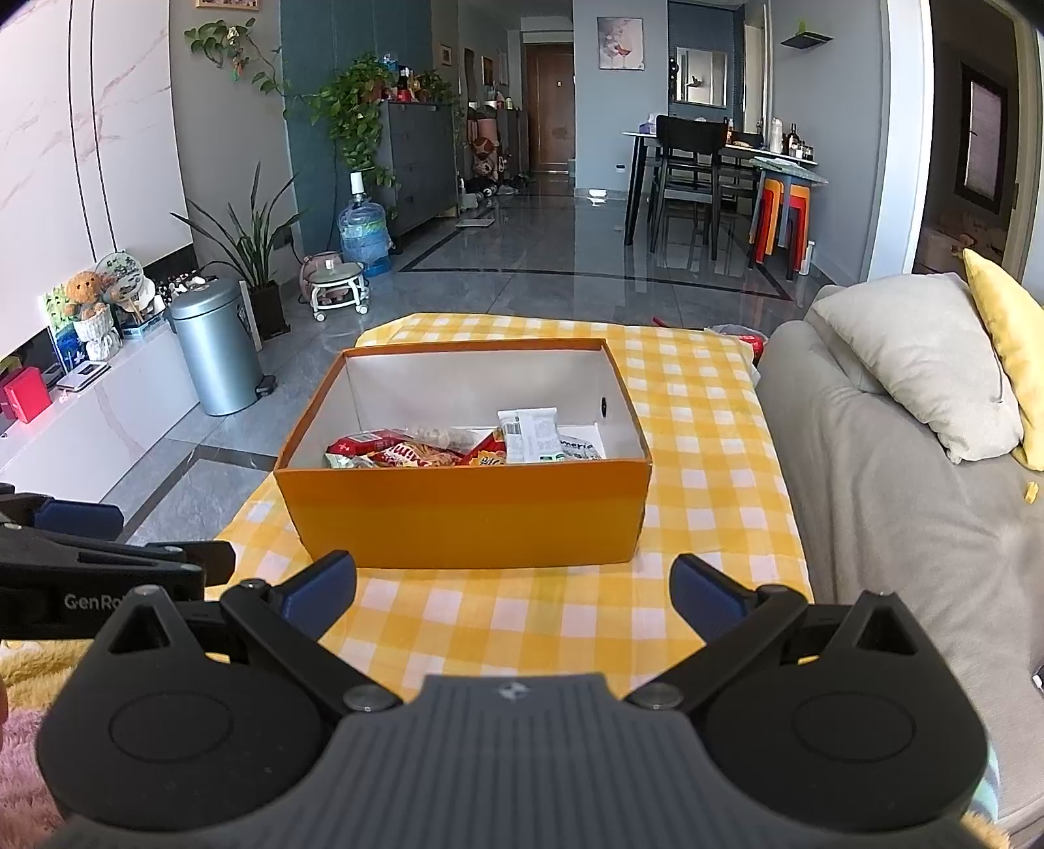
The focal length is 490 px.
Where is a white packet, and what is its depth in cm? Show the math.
Position in the image: (531, 435)
Edges: (504, 438), (558, 433)
Size in the image = sqrt((558 - 504)**2 + (438 - 433)**2) = 54 px
Physical size ~ 5.4 cm
Distance from the camera = focal length * physical size / size in the image = 490 * 5.4 / 54 = 49.0 cm
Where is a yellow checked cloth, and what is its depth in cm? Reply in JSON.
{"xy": [705, 444], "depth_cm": 55.0}
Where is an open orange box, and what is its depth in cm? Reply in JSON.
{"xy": [463, 516], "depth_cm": 37.6}
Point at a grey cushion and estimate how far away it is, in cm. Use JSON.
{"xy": [926, 359], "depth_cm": 54.6}
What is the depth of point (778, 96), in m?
2.715
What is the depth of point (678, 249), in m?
2.829
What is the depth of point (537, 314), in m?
1.954
